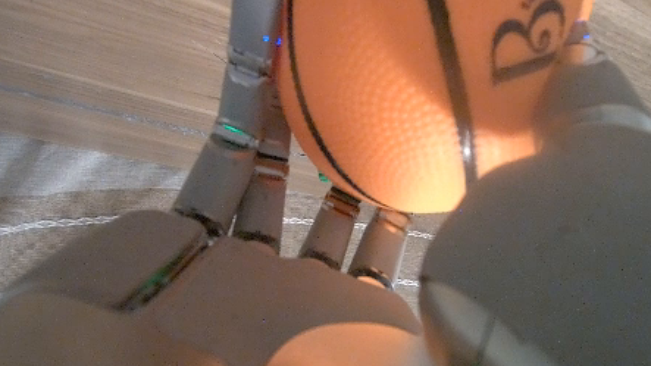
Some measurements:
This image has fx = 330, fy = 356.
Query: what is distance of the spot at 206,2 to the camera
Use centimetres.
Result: It's roughly 18.2 cm from the lens.
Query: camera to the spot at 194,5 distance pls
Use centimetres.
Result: 18.6 cm from the camera.
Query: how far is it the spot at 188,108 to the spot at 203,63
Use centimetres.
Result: Roughly 8.3 cm in a straight line.
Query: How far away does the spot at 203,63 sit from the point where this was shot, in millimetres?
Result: It's about 236 mm away.
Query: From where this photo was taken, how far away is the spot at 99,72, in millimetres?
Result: Close to 278 mm.
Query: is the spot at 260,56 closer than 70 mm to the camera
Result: No
